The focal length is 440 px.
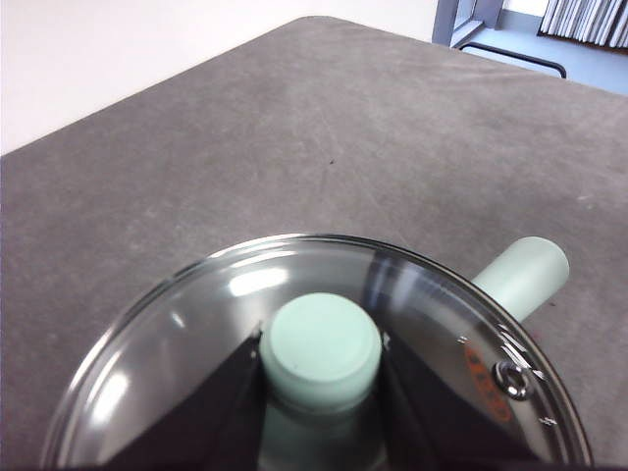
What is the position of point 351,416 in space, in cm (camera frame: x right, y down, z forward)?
(0.7, 4.1, 10.2)

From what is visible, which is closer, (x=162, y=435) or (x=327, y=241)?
(x=162, y=435)

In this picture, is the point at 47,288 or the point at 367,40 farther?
the point at 367,40

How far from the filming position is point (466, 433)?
73 mm

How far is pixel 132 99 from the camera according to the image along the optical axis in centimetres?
56.9

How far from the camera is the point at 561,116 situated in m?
0.572

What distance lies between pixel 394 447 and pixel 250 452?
0.031 m

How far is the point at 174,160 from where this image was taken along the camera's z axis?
48.0cm

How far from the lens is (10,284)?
0.354 m

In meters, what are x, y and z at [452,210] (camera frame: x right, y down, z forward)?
(0.128, -0.025, 0.434)

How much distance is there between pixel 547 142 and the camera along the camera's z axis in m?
0.526

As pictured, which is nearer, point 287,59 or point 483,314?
point 483,314

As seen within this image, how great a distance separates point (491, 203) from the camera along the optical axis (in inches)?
17.46

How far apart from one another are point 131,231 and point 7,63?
22.3cm

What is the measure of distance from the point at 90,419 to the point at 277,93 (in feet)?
1.697

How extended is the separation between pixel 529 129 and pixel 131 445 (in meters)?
0.578

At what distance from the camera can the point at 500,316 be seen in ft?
0.523

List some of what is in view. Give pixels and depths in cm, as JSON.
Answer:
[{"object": "lid", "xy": [197, 325], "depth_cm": 16.5}]
